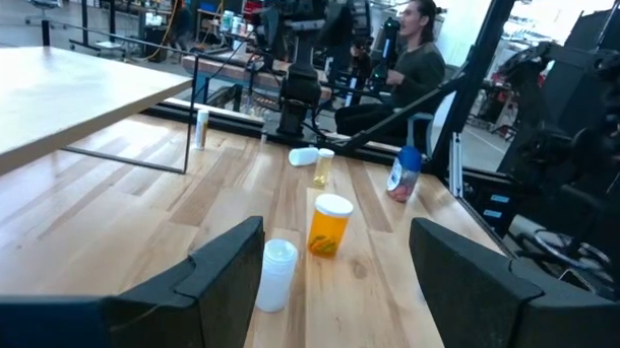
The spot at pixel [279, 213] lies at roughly 18.7in from the camera.
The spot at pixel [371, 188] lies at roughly 24.9in from the camera.
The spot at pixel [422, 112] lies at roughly 29.5in from the camera.
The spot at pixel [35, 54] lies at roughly 15.3in from the camera.
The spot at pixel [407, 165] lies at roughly 23.0in from the camera.
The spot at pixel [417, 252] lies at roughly 4.0in from the camera.
